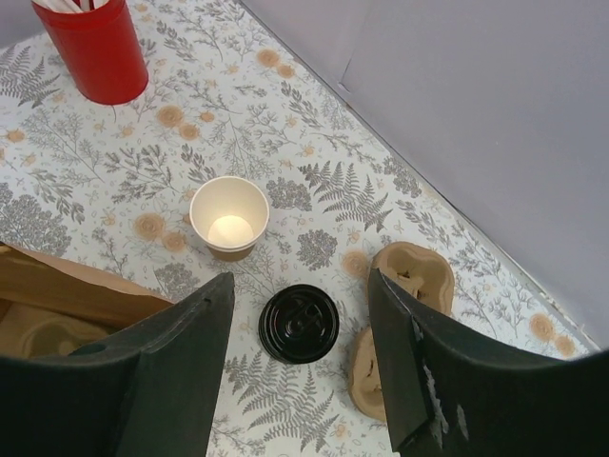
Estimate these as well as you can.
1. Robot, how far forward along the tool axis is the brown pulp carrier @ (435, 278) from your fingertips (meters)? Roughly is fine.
Around 0.19 m
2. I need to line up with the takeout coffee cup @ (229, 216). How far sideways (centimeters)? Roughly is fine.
10 cm left
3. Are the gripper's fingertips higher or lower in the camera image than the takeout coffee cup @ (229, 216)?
Lower
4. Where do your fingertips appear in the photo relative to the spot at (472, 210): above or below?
Below
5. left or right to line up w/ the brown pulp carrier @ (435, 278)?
Right
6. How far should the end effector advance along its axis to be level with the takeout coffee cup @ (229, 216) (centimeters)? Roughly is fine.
Around 26 cm
